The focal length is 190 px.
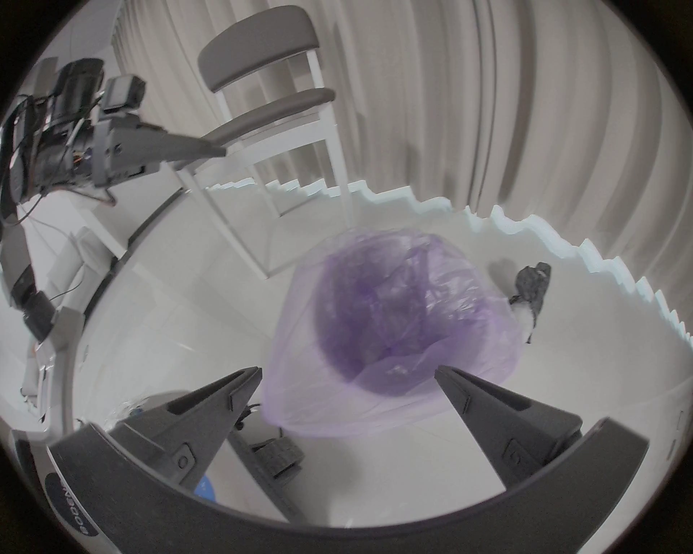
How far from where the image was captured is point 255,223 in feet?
2.875

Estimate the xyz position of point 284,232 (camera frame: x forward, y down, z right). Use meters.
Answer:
(0.763, -0.193, -0.261)

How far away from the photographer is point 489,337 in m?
0.159

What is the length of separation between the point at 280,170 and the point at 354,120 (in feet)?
1.816

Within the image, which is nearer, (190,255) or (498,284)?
(498,284)

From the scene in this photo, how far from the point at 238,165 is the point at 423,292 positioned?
43.3cm

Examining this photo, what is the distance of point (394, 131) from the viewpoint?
0.553m

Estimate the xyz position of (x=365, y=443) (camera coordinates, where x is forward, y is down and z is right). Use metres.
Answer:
(0.292, 0.326, 0.039)

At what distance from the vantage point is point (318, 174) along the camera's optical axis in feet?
2.937

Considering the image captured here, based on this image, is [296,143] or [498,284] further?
[498,284]

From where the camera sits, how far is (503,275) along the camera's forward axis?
0.437 m

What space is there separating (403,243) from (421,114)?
1.533 feet

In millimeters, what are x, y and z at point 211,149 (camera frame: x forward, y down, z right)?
(153, -142, -148)

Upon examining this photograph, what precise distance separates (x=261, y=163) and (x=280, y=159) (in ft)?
0.720

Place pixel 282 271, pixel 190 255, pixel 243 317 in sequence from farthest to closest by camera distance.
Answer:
1. pixel 190 255
2. pixel 282 271
3. pixel 243 317

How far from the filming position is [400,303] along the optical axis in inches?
14.06

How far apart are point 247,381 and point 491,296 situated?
246 mm

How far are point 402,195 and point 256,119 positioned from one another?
64.6 centimetres

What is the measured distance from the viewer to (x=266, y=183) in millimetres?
1118

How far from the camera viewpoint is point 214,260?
781 mm

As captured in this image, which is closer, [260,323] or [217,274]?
[260,323]

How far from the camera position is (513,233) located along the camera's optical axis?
511 millimetres

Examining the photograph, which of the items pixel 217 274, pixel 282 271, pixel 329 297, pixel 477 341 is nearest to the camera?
pixel 477 341
